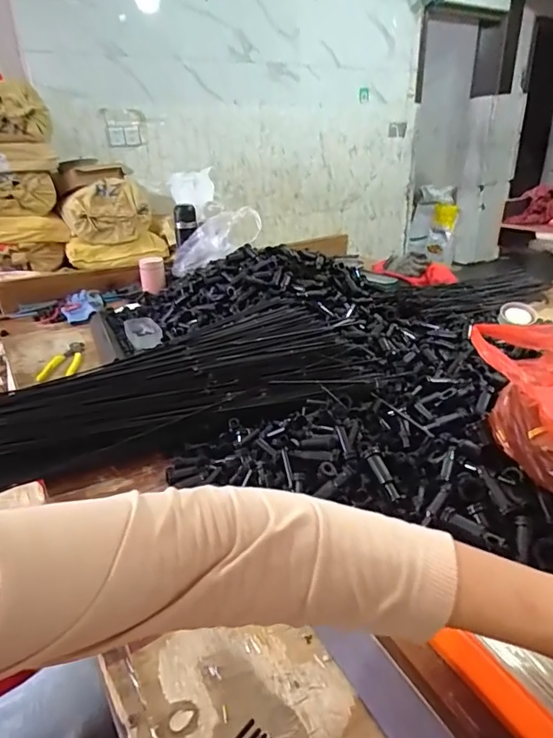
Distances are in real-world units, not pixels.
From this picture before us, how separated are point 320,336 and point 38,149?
1.988m

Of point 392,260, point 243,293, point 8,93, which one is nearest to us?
point 243,293

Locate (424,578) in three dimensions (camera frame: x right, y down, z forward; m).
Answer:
(0.085, 0.120, 0.280)

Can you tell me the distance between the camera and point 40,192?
212.3 centimetres

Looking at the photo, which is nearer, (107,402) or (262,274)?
(107,402)

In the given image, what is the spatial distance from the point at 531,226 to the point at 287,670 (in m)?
2.313

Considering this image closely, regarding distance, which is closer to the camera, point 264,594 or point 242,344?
point 264,594

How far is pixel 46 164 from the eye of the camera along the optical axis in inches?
84.09

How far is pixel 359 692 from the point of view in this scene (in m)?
0.382

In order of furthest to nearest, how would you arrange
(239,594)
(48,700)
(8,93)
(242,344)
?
(8,93) → (242,344) → (48,700) → (239,594)

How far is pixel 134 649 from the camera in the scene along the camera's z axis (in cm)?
41.9

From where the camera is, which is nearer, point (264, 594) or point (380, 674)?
point (264, 594)

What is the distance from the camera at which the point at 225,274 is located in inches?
43.65

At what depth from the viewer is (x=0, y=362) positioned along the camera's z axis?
2161 mm

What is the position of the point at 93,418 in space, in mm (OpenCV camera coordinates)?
(-237, 64, 631)

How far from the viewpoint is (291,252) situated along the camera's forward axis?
1072 mm

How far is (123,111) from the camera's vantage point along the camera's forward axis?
243.9 centimetres

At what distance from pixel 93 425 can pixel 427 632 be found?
1.561ft

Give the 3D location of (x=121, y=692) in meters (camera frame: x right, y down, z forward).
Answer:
(-0.124, 0.257, 0.389)

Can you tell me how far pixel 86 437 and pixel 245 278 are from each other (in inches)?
20.42

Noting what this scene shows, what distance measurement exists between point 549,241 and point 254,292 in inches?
70.60

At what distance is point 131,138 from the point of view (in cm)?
260.6

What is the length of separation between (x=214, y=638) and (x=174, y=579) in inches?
7.86
